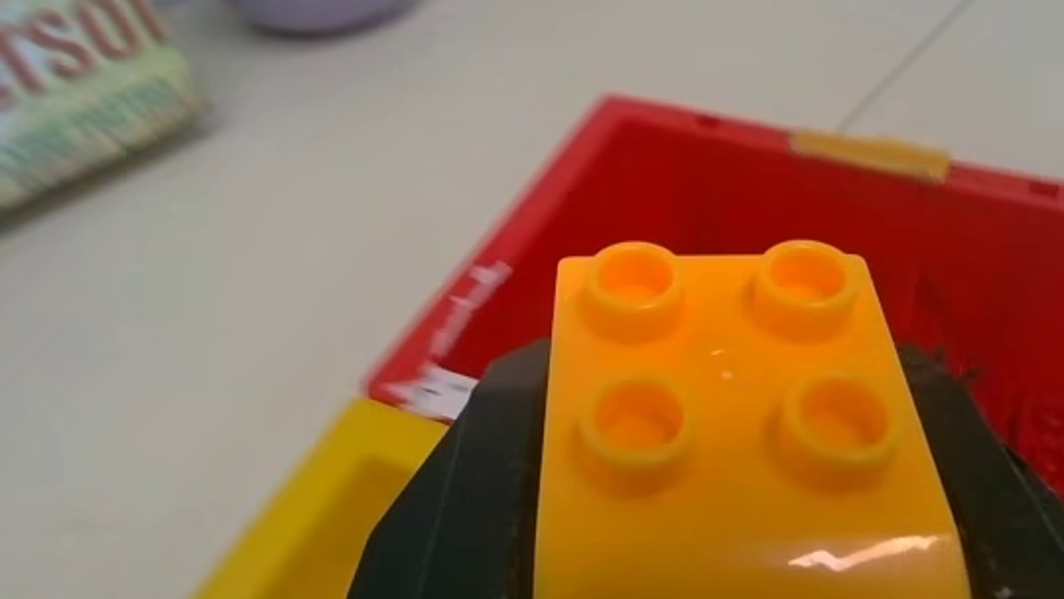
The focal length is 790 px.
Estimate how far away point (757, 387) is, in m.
0.068
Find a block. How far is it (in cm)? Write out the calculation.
Pixel: (751, 576)
Edges: (540, 499), (944, 499)
Size in the image = 944 - 540 = 404 px
Actual size ≈ 3.1 cm
Distance from the camera = focal length · actual size / size in the image = 790 · 3.1 / 404 = 6.1 cm
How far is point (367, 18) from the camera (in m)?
0.457
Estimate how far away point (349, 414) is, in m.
0.165
